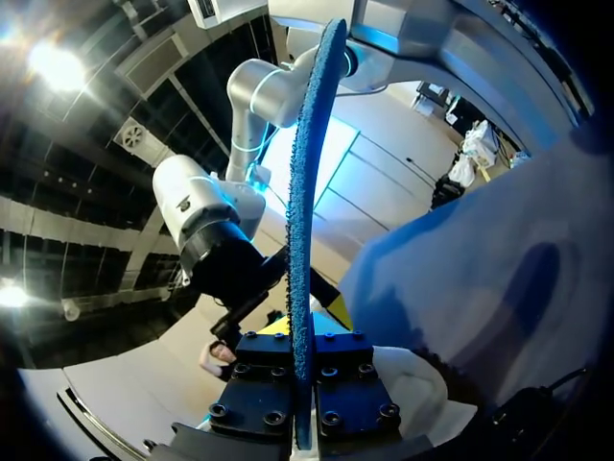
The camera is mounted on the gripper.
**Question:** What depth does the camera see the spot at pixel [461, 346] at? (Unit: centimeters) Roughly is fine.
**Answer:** 14cm

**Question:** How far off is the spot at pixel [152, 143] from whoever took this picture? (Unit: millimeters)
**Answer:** 3254mm

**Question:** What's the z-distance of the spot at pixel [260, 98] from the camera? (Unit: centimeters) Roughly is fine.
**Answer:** 34cm

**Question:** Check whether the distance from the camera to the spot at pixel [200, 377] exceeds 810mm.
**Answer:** yep

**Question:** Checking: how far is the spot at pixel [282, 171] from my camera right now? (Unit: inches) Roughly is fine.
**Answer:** 70in

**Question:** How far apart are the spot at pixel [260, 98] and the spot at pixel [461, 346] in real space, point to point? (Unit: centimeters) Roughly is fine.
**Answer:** 51cm

